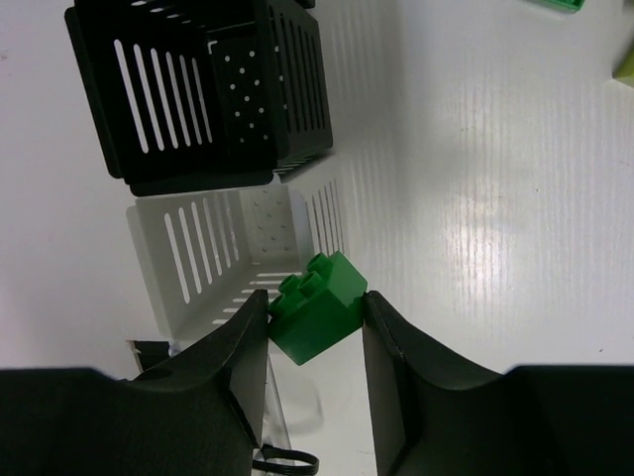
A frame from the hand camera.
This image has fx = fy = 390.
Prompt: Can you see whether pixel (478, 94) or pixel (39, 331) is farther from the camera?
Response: pixel (39, 331)

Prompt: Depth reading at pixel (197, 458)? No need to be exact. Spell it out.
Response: six centimetres

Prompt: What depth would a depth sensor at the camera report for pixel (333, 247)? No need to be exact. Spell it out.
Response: twenty-two centimetres

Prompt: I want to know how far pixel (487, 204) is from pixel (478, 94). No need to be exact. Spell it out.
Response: seven centimetres

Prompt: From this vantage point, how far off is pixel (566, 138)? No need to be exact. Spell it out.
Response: twenty-two centimetres

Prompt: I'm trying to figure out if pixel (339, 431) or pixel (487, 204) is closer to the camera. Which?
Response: pixel (487, 204)

